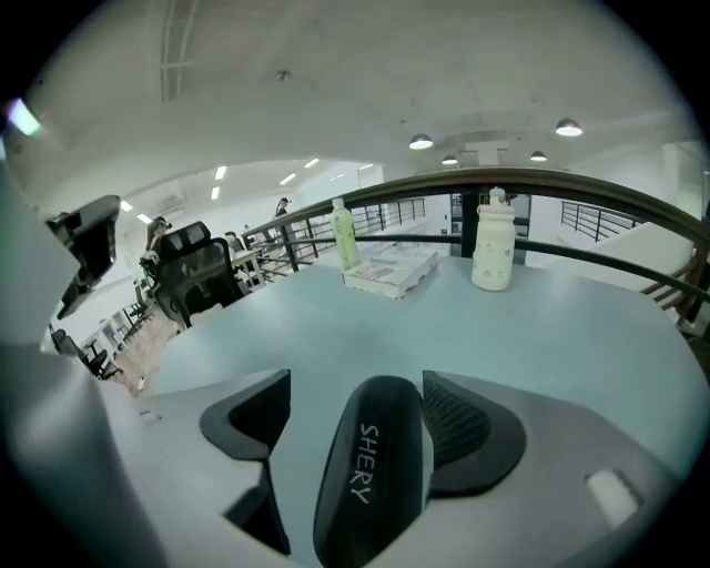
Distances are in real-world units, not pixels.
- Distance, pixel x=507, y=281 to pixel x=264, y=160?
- Just about 3.76 metres.
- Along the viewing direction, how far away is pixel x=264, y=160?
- Maybe 2.44 metres.
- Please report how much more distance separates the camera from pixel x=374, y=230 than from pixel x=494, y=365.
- I'd say 5.39 metres.
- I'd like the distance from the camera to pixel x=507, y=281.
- That's 0.27 metres.
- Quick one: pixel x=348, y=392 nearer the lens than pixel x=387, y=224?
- yes
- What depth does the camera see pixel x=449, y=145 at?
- Close to 4.57 metres.
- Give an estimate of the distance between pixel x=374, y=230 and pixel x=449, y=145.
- It comes to 4.47 metres.
